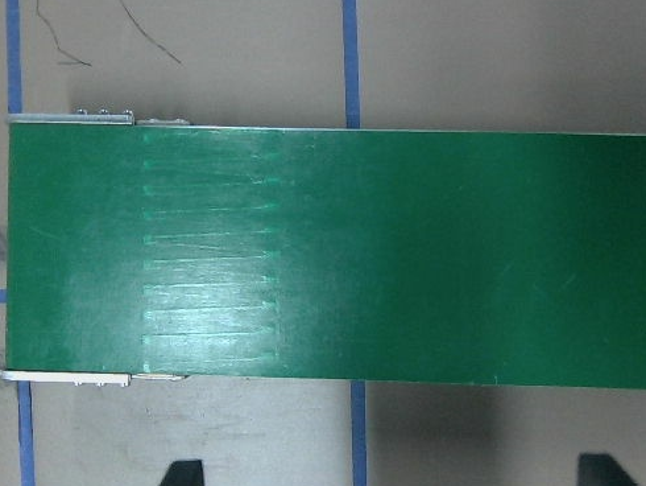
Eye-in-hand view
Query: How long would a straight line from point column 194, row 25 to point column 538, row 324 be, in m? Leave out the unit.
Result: 0.309
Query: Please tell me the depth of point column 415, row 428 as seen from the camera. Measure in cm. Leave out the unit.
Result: 43.2
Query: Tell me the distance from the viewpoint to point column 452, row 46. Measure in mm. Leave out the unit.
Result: 428
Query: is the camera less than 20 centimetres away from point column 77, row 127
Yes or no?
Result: no
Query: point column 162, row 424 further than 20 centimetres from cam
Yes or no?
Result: yes
